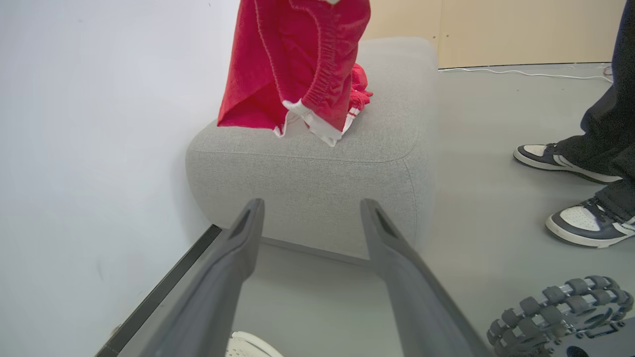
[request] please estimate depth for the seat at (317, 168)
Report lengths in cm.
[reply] 40.6 cm.
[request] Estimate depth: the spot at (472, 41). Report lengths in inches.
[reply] 60.9 in.
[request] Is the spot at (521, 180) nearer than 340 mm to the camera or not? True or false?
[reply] False.
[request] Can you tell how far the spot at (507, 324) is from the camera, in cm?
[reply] 31.7 cm.
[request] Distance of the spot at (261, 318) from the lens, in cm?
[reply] 51.1 cm.
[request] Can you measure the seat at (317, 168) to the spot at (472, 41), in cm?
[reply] 174.8 cm.
